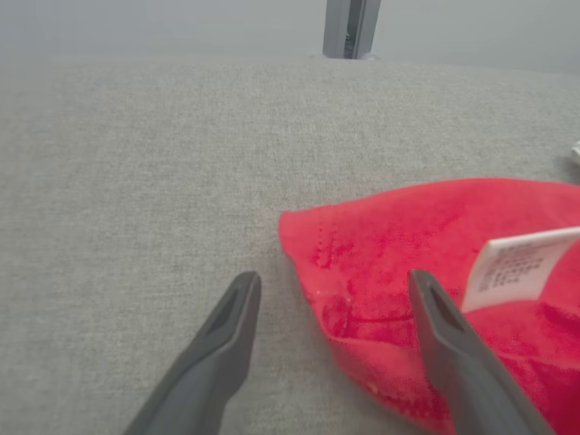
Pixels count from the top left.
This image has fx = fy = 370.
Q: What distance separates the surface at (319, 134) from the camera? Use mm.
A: 190 mm
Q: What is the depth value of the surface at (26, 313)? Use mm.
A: 122 mm
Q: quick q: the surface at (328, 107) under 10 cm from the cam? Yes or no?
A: no
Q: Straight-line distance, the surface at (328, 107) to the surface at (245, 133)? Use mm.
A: 53 mm
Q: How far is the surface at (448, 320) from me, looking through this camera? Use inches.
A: 3.2 in
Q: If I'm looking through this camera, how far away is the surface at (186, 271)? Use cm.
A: 13.1 cm
